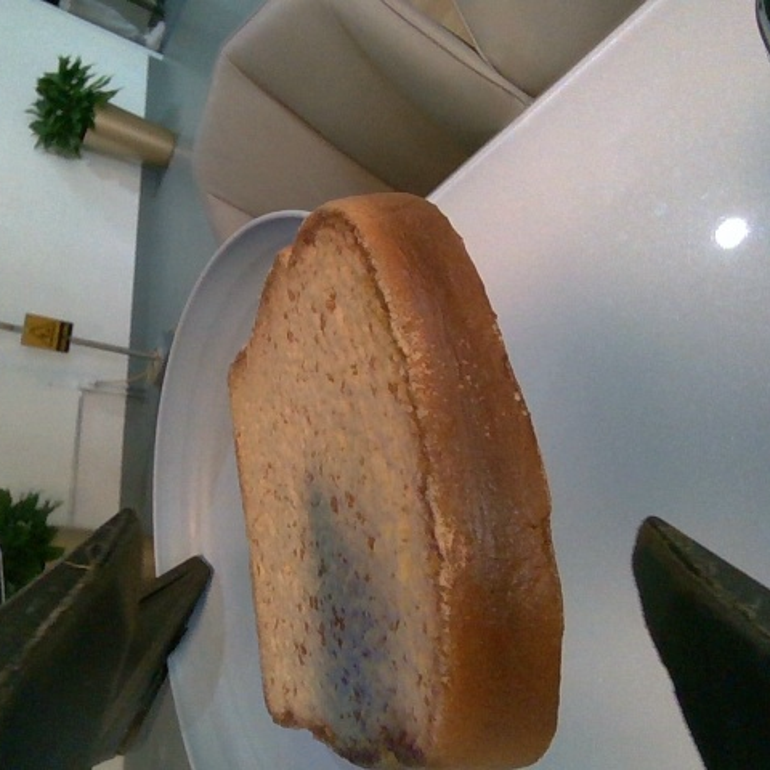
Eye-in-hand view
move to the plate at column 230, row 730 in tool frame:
0.050 m to the left, 0.172 m down and 0.075 m forward
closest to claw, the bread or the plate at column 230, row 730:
the bread
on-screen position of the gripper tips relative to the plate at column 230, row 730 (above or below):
above
